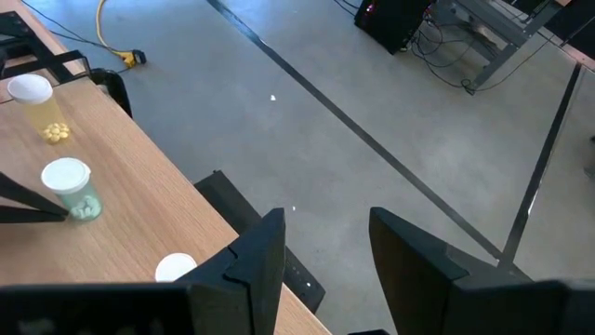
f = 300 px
| longest extent of the yellow bottle | 0.064 meters |
| the cap @ (178, 263)-the yellow bottle closer to camera | The cap |
| range the yellow bottle @ (30, 87) to the cap @ (178, 263) | 0.187 meters |
